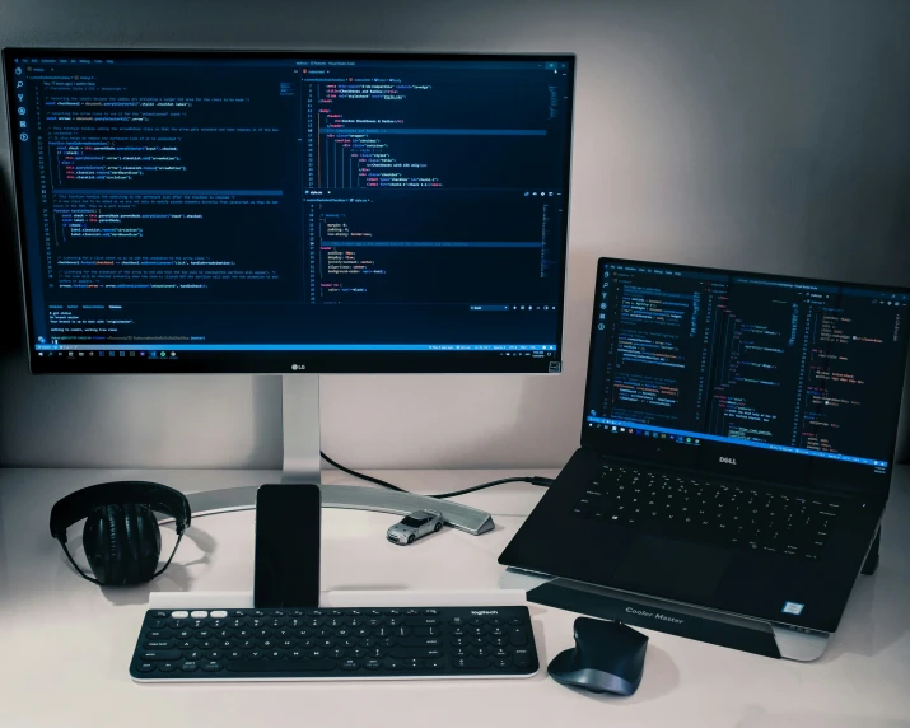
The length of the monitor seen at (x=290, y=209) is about 0.57 m.
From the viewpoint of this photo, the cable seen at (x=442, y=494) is 1.77 m away.
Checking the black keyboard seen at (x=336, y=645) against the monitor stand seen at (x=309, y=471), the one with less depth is the black keyboard.
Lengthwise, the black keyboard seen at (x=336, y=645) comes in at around 0.36 m.
